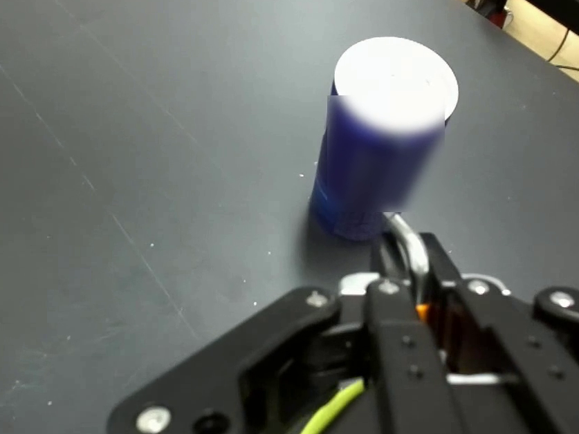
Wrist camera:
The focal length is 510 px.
What's the camera depth reading for the surface at [546, 361] (mm)? Tell me briefly. That's 91 mm.
Is the surface at [101, 226] nearer to the camera than the surface at [467, 395], or the other way round? Tell me briefly. Closer: the surface at [467, 395]
How far is the surface at [250, 377] from me, looking through this camera (mm)? Tell me briefly. Roughly 96 mm from the viewpoint.
What's the range from the camera to the surface at [349, 81] (mm)? Tell me briefly. Maybe 206 mm.
Give an estimate of the distance between the surface at [467, 395] and the surface at [250, 377]. (in mm) Tell me briefly. About 40 mm.
Would you say the surface at [381, 108] sits under 90 mm away from the camera? Return a boolean. False
